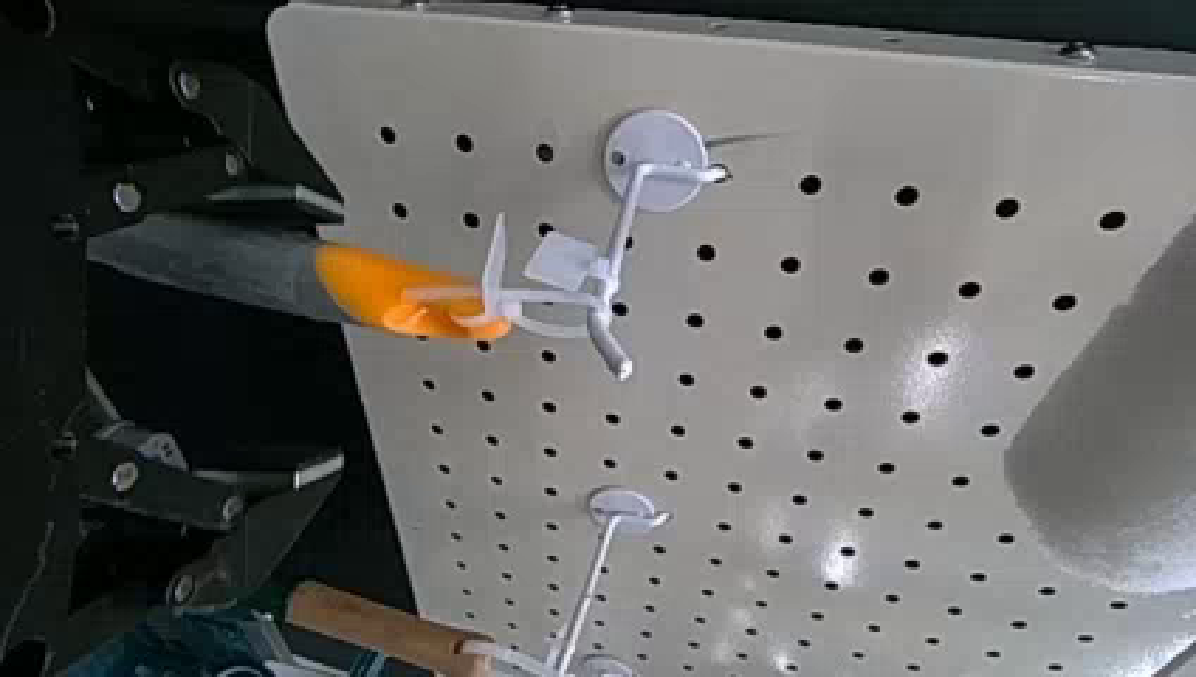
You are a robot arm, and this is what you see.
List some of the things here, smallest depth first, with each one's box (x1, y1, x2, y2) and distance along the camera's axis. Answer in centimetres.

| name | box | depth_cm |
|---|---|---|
| white metal hook | [406, 110, 731, 381] | 19.6 |
| white pegboard | [271, 6, 1196, 677] | 22.4 |
| wooden-handled tool | [285, 581, 491, 677] | 25.6 |
| white metal hook | [460, 488, 671, 677] | 30.4 |

